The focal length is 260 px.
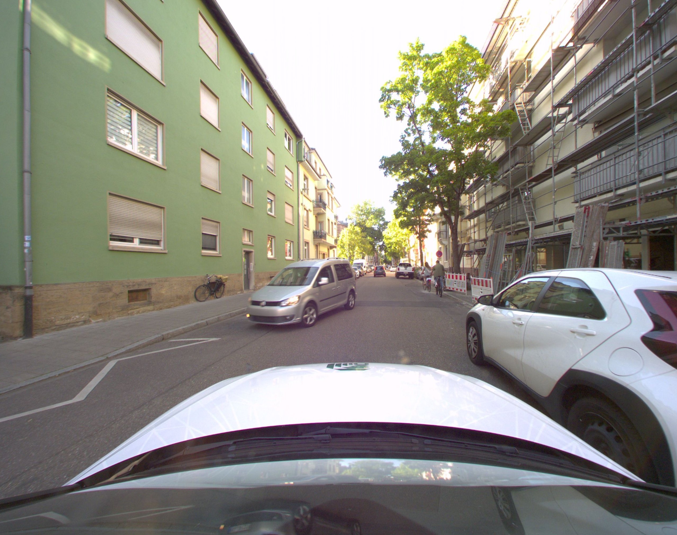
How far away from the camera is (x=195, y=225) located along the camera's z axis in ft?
35.4

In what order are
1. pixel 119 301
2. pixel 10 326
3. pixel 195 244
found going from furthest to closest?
1. pixel 195 244
2. pixel 119 301
3. pixel 10 326

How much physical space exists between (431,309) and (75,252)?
10224 millimetres

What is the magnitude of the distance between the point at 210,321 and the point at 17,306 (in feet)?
12.6

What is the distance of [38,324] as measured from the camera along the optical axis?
5.94 meters

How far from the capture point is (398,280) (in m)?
26.2

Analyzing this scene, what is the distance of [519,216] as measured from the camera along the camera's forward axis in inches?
484

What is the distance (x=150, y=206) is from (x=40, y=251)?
340 centimetres

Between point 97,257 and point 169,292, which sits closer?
point 97,257

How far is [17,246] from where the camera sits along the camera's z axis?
571cm

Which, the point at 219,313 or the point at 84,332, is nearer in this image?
the point at 84,332

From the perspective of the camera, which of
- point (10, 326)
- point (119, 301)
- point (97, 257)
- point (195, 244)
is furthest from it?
point (195, 244)

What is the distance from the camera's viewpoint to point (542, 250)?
12.0 m

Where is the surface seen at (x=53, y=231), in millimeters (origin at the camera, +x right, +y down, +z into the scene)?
(-6746, -832, 6255)

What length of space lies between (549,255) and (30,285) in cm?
1700

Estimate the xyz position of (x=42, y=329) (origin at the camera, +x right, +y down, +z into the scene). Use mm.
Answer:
(-6736, 1386, 6053)

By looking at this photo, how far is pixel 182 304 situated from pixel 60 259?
4065 millimetres

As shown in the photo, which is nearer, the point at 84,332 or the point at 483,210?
the point at 84,332

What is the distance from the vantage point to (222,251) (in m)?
12.7

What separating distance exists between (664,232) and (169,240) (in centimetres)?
1443

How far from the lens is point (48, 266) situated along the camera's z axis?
6.18 m

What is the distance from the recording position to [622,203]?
6.82m

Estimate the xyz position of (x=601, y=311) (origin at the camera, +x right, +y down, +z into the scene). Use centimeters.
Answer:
(185, 30, 177)
